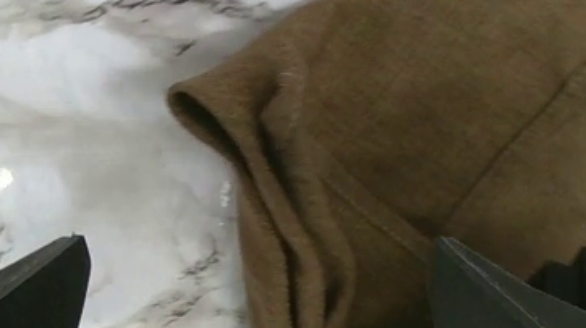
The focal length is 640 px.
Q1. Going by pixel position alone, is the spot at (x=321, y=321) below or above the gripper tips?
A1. below

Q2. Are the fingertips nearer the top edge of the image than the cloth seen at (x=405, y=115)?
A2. no

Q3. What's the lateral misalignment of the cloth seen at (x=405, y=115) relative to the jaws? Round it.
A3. right: 5 centimetres

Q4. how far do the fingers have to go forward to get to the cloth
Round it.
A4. roughly 9 centimetres

